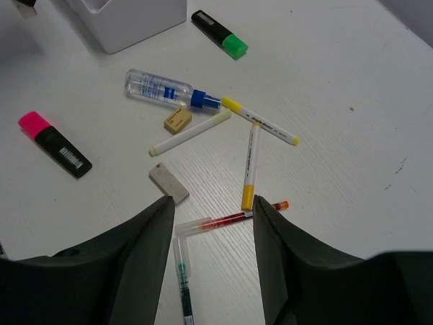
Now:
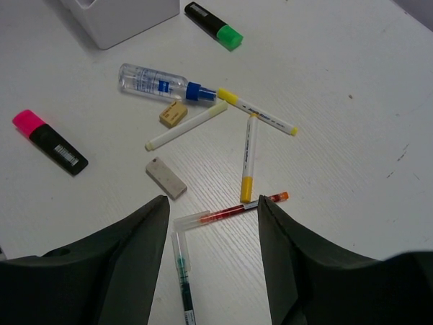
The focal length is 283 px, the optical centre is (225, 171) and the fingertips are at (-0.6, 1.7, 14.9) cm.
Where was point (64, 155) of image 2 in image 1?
[69, 157]
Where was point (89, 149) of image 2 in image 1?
[93, 152]
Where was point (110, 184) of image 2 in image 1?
[113, 188]
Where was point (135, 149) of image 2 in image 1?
[138, 154]
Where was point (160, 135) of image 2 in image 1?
[164, 140]
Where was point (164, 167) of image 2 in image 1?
[167, 173]
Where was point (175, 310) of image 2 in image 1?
[174, 315]
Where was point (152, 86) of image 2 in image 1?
[157, 92]
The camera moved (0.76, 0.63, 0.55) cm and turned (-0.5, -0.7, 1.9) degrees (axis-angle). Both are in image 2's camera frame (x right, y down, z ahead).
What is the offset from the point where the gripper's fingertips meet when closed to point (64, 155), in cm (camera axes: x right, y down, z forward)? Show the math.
In image 1: (69, 157)
Lens distortion: small
Corrected for the turn = (69, 157) rotated by (0.5, 0.7, -1.9) degrees = (73, 160)
Parallax in x = 73 − 64 = 9 px, too small to triangulate
Depth by eye ≈ 33.3 cm
Right of the camera ≈ -19.1 cm
Down from the camera ≈ -1.9 cm
Offset = (right, down, depth) − fingertips = (-19.1, -1.9, 33.3) − (-0.6, 1.7, 14.9) = (-18.5, -3.6, 18.4) cm
Between the fingers? no
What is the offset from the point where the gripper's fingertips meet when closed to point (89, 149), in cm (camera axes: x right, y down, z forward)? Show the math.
In image 1: (93, 152)
Lens distortion: small
Corrected for the turn = (93, 152) rotated by (0.5, 0.7, -1.9) degrees = (97, 154)
Parallax in x = 97 − 89 = 8 px, too small to triangulate
Depth by eye ≈ 35.2 cm
Right of the camera = (x − centre x) × depth ÷ focal length = (89 − 225) × 35.2 ÷ 283 = -16.9 cm
Down from the camera = (y − centre y) × depth ÷ focal length = (149 − 171) × 35.2 ÷ 283 = -2.7 cm
Offset = (right, down, depth) − fingertips = (-16.9, -2.7, 35.2) − (-0.6, 1.7, 14.9) = (-16.3, -4.4, 20.3) cm
Between the fingers? no
